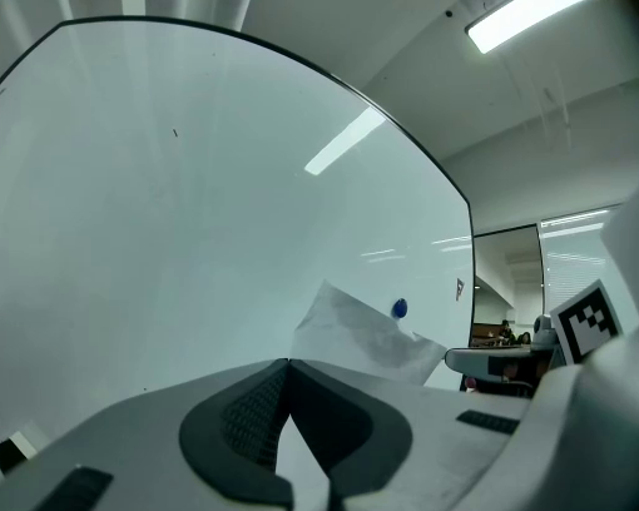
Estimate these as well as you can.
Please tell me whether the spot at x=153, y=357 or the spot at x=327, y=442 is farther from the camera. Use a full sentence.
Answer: Of the spot at x=153, y=357 and the spot at x=327, y=442, the one with the larger depth is the spot at x=153, y=357.
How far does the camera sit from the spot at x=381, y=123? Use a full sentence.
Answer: The distance from the camera to the spot at x=381, y=123 is 344 millimeters.
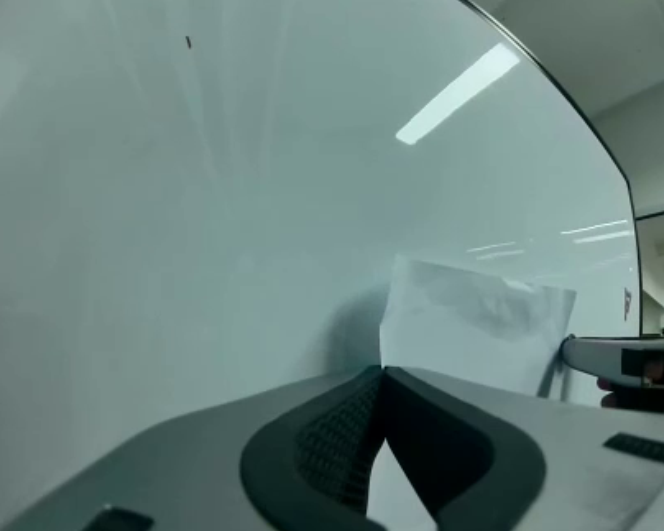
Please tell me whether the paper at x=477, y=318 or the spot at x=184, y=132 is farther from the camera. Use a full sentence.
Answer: Of the paper at x=477, y=318 and the spot at x=184, y=132, the one with the larger depth is the paper at x=477, y=318.
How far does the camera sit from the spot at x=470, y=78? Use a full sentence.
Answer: The distance from the camera to the spot at x=470, y=78 is 157 millimeters.
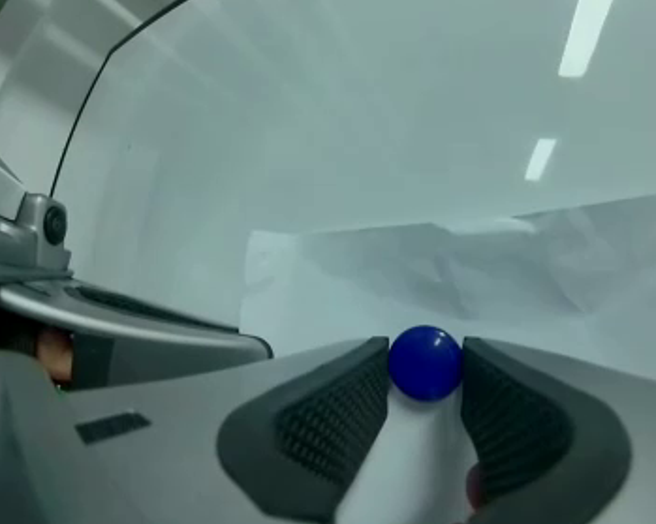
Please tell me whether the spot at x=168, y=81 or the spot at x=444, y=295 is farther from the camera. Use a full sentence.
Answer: Of the spot at x=168, y=81 and the spot at x=444, y=295, the one with the larger depth is the spot at x=168, y=81.
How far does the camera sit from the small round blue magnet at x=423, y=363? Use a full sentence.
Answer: The distance from the camera to the small round blue magnet at x=423, y=363 is 111 millimeters.
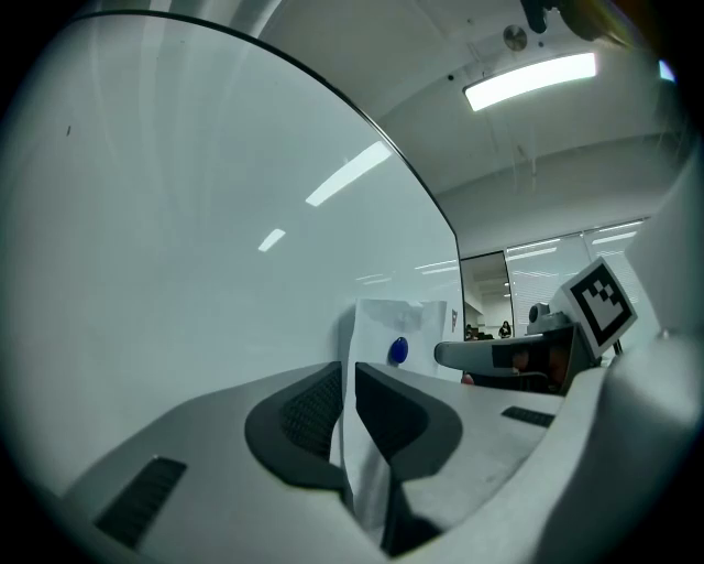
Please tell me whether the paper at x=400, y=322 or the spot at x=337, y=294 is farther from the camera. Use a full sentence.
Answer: Of the paper at x=400, y=322 and the spot at x=337, y=294, the one with the larger depth is the paper at x=400, y=322.
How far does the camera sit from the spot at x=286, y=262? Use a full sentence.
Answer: The distance from the camera to the spot at x=286, y=262 is 104 millimeters.
